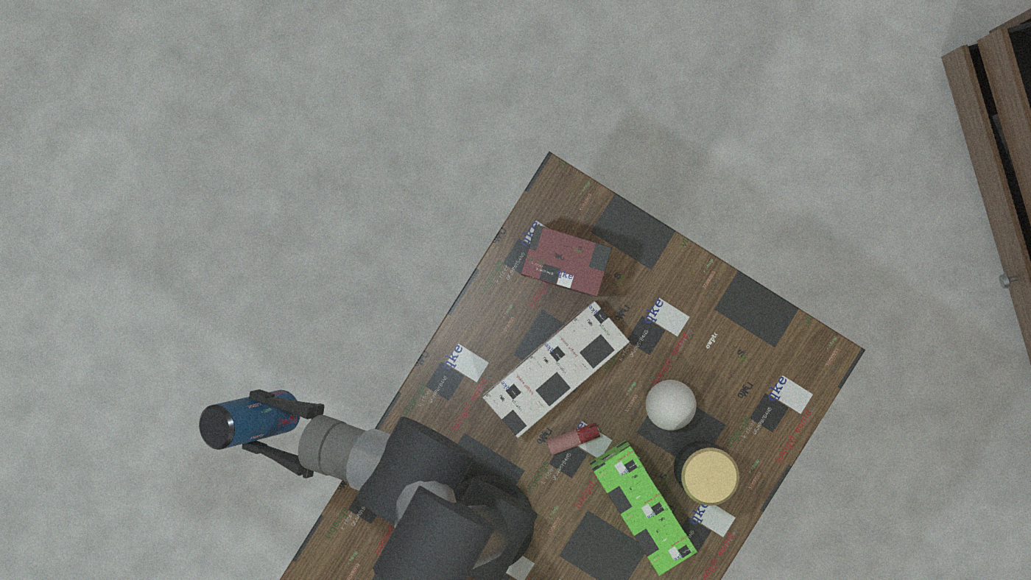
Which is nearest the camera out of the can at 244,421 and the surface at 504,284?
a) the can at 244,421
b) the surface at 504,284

a) the can at 244,421

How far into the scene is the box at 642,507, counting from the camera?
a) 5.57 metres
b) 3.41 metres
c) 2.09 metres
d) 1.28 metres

c) 2.09 metres

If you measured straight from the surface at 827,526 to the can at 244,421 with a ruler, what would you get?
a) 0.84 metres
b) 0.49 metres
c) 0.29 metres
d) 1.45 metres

d) 1.45 metres

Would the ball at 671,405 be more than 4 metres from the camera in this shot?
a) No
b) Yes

a) No

